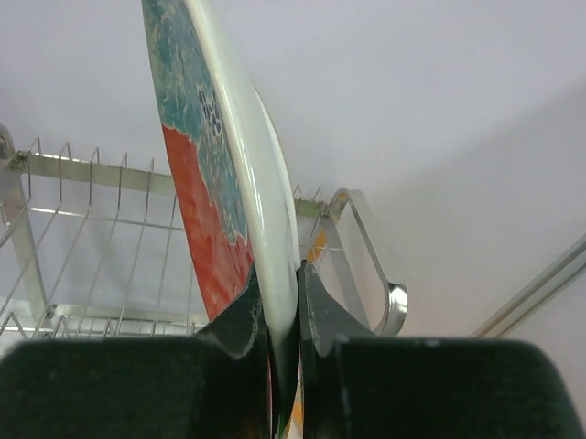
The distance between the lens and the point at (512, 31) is thirty-six centimetres.
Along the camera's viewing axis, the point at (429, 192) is forty-nine centimetres out.
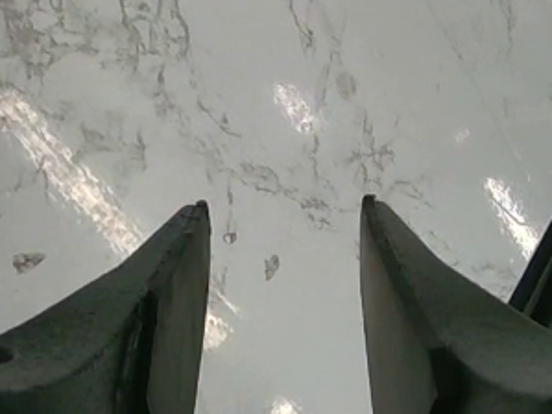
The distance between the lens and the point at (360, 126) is thirty-four centimetres.
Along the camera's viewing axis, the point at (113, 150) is twenty-seven centimetres out.
